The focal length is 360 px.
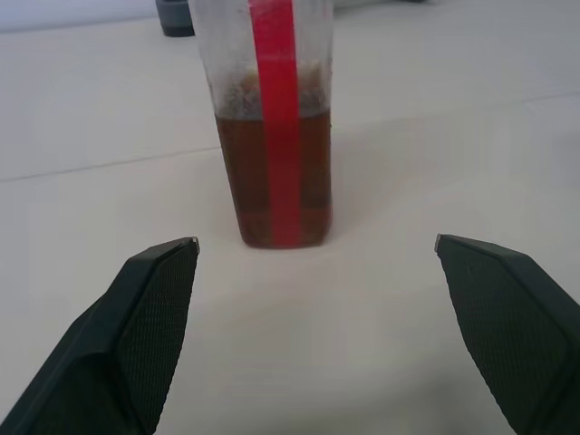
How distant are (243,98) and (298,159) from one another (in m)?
0.032

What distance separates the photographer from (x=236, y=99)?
13.1 cm

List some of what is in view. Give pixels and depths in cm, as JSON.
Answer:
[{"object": "bottle", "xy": [273, 128], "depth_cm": 13.7}]

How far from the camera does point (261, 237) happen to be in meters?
0.166

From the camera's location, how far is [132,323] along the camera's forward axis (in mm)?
62

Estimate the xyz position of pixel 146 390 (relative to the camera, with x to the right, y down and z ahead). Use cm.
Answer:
(-2.7, 3.2, 6.5)

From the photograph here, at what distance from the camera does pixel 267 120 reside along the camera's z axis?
0.444 feet

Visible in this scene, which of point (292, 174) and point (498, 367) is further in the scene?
point (292, 174)

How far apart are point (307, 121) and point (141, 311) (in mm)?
96

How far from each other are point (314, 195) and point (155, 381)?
103 millimetres

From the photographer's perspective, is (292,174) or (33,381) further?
(292,174)

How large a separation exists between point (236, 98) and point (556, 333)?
0.382ft

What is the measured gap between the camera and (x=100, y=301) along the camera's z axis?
0.064m

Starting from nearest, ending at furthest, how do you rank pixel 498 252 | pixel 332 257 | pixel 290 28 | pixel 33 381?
1. pixel 33 381
2. pixel 498 252
3. pixel 290 28
4. pixel 332 257

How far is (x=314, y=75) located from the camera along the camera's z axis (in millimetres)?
126

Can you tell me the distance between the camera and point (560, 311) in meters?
0.061

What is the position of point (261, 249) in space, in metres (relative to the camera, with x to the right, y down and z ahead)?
(-0.013, 0.014, 0.169)

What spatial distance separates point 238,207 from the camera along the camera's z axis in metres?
0.158
